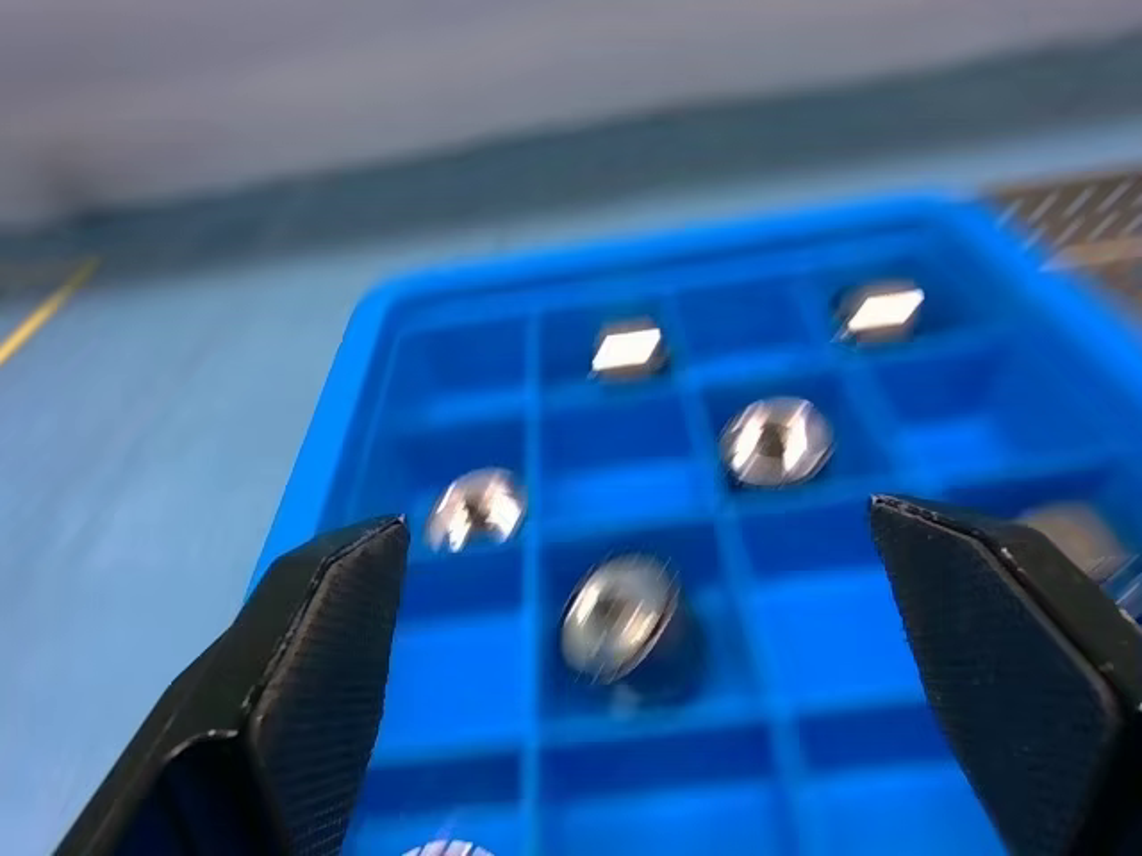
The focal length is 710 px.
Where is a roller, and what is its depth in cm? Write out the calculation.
Location: (618, 619)
Edge pixels: (575, 671), (658, 560)
Apparent size = sqrt((658 - 575)^2 + (671 - 560)^2) = 139 px
Actual size: about 3.8 cm
Distance = focal length * actual size / apparent size = 710 * 3.8 / 139 = 19.4 cm
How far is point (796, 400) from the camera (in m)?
0.24
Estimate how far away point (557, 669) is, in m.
0.18
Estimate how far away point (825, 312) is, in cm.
27.6
